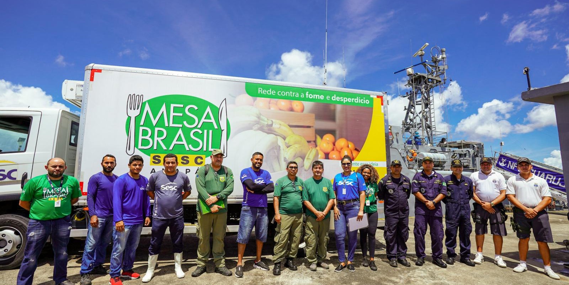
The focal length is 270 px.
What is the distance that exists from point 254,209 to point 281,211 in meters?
0.45

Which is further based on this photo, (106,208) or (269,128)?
(269,128)

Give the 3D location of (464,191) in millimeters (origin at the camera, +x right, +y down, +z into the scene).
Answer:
(3324, 907, 5035)

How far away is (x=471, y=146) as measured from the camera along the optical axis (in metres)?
15.1

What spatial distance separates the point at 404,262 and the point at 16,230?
6554 millimetres

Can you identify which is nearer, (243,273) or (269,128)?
(243,273)

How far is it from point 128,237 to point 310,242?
9.22ft

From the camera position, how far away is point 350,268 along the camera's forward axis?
14.9 ft

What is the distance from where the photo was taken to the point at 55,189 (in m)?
3.61

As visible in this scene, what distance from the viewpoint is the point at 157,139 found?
15.6 ft

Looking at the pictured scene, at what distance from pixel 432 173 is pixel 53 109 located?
710 cm

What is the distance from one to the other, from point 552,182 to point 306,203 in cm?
1500

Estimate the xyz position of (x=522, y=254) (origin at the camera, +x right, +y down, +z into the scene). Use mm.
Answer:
(4164, 1959, 4773)

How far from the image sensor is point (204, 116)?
4.97 meters

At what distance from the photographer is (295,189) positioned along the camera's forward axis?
15.0ft

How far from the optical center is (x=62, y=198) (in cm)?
364

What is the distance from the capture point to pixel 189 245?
253 inches

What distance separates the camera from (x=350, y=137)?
18.6 ft

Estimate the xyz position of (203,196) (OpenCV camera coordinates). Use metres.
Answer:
(-1.24, 0.83, 4.17)

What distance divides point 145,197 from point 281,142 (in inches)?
97.3

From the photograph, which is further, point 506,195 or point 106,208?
point 506,195
